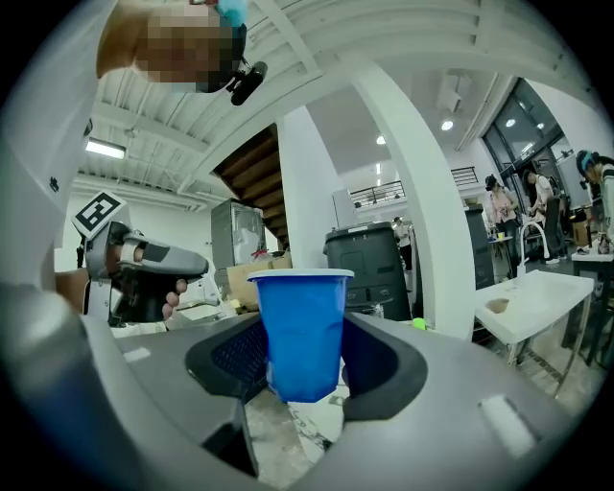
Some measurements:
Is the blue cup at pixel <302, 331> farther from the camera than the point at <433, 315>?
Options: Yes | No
No
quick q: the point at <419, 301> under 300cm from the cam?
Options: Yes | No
Yes
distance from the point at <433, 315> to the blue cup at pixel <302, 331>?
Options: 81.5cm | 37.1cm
81.5cm
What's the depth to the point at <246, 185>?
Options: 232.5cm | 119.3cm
232.5cm
